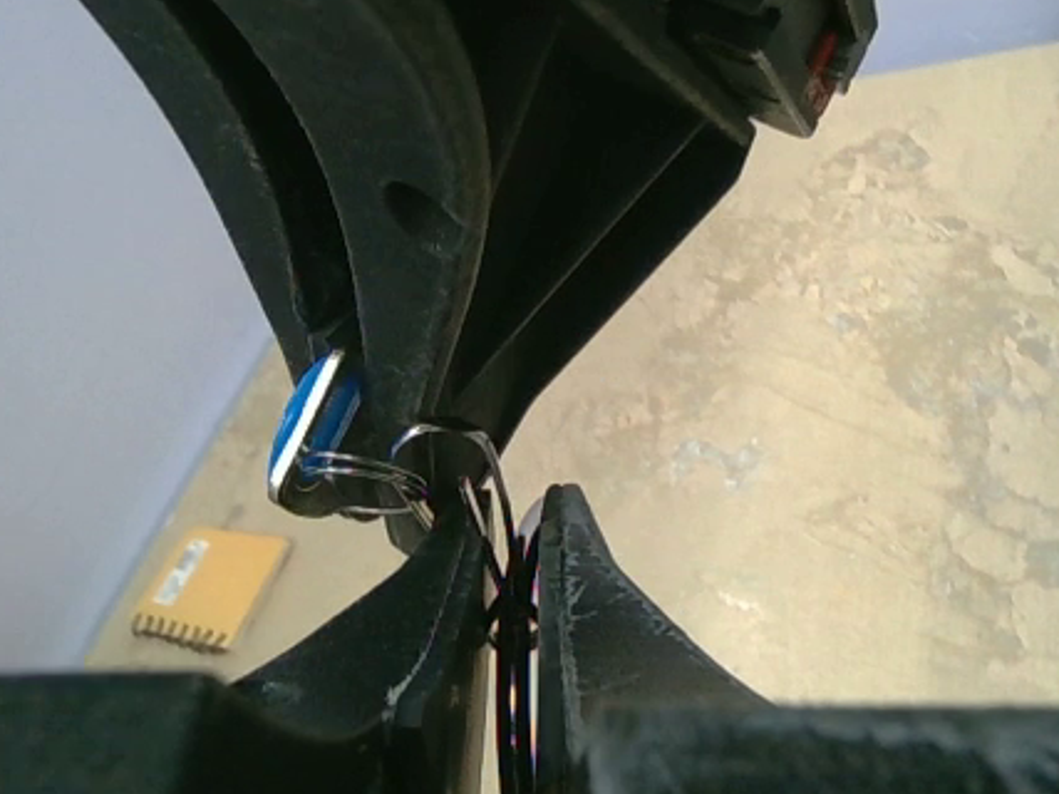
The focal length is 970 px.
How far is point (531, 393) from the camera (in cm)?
14.6
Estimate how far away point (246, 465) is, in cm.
74.3
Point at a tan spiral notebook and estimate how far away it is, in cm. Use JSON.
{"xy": [209, 586], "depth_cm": 65.3}
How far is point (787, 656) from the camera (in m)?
0.46
